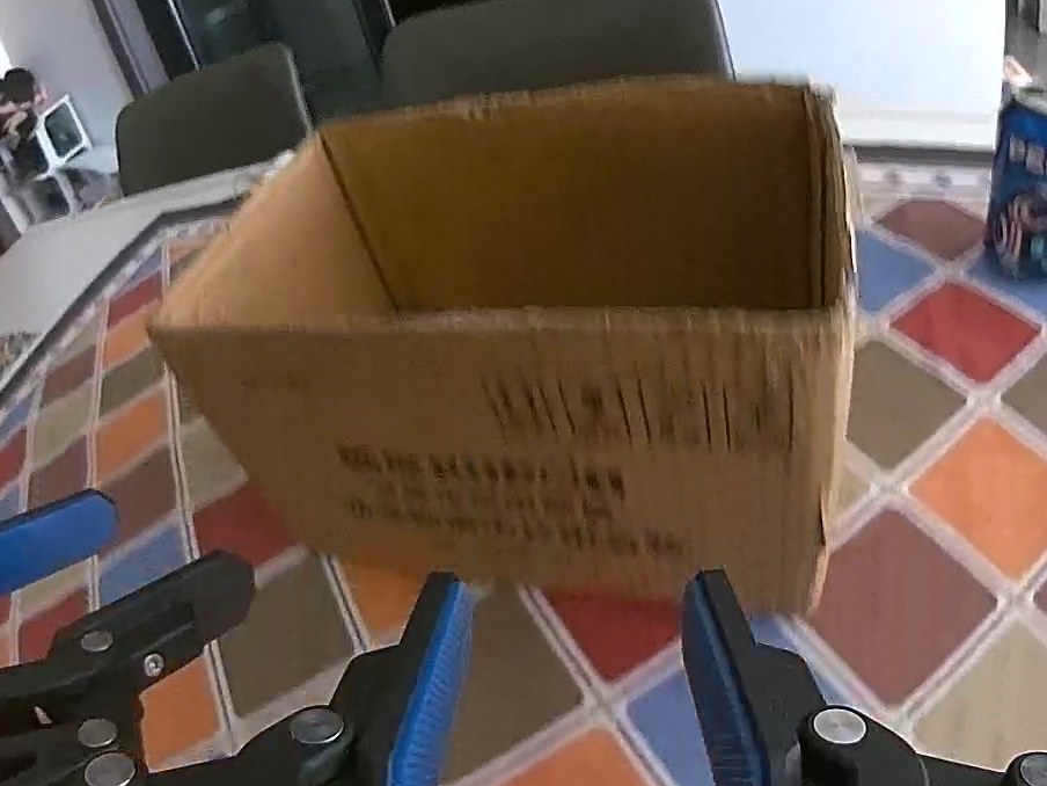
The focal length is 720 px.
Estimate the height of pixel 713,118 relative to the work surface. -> 5.4 inches
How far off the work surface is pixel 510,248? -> 3.0 inches
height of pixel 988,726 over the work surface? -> 0.0 inches
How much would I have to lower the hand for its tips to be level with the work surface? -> 5.4 inches
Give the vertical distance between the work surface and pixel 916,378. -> 0.0 inches
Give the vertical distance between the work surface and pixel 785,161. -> 4.6 inches
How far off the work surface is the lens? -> 9.9 inches
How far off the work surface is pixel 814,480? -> 3.7 inches
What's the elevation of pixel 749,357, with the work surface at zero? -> 5.5 inches
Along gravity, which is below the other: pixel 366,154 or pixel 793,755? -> pixel 366,154
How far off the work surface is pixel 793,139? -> 4.9 inches
